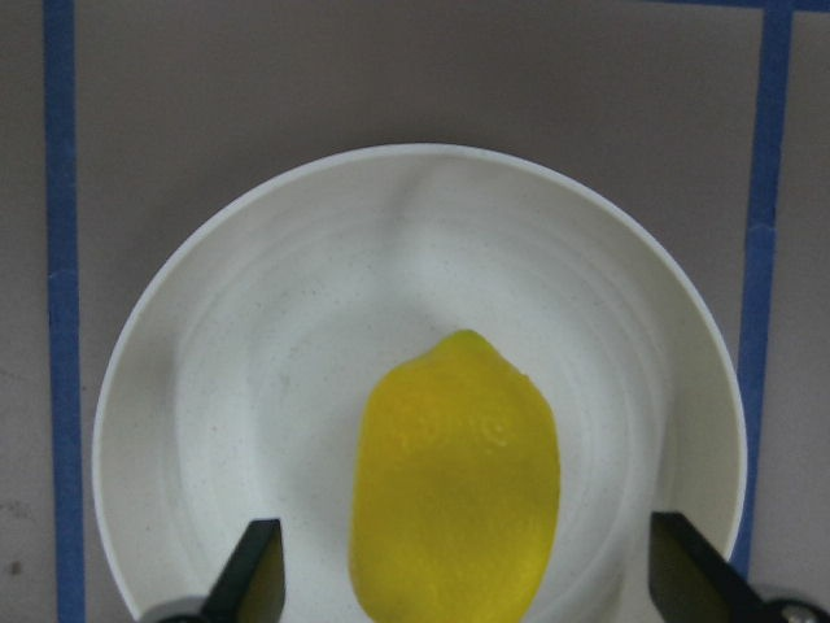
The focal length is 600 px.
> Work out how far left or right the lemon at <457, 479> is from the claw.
0.002 meters to the left
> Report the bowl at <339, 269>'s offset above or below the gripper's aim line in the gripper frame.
0.067 meters up
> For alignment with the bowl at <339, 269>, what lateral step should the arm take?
0.037 meters to the left
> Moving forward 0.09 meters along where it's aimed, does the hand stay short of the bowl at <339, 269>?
No
